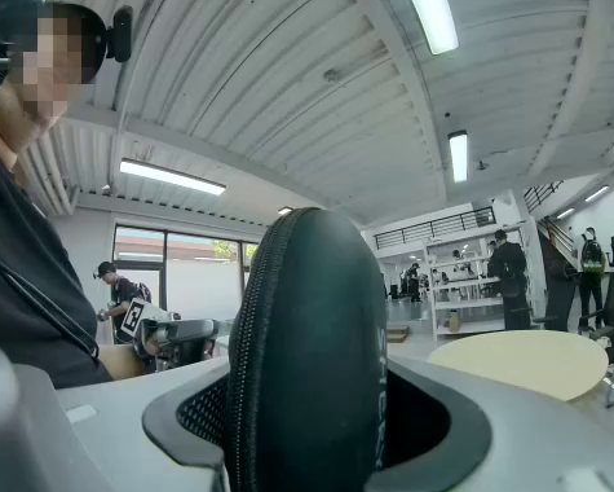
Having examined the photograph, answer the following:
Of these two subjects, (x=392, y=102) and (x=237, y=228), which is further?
(x=237, y=228)

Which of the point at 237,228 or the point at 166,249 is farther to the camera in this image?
the point at 237,228

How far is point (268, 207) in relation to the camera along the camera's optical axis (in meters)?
3.830

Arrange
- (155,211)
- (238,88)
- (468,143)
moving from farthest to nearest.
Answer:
(155,211) > (468,143) > (238,88)

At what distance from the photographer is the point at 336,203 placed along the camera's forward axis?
3819 millimetres

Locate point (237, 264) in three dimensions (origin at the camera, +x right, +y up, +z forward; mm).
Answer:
(-1648, -430, 4439)

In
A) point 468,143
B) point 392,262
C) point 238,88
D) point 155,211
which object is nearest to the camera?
point 238,88

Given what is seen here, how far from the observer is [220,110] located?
1.557 metres

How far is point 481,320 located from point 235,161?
5.088 meters

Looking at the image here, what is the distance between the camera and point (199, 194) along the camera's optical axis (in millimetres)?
2951

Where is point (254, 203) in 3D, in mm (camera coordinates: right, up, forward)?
(-989, 793, 3568)

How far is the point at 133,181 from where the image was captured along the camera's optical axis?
7.207 ft

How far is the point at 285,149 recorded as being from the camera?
2.244m

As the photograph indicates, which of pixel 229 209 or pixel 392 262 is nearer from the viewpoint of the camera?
pixel 229 209

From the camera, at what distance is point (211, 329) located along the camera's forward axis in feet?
0.809

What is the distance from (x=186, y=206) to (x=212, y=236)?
94.9 centimetres

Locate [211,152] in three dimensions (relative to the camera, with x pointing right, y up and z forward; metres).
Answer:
(-1.043, 1.038, 1.929)

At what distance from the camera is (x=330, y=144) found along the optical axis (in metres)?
2.223

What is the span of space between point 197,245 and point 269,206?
67.99 inches

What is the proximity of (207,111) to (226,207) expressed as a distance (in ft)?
7.214

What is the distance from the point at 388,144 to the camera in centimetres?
223.2

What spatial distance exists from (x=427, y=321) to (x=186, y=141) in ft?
17.425

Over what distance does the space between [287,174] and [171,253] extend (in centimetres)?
265.3
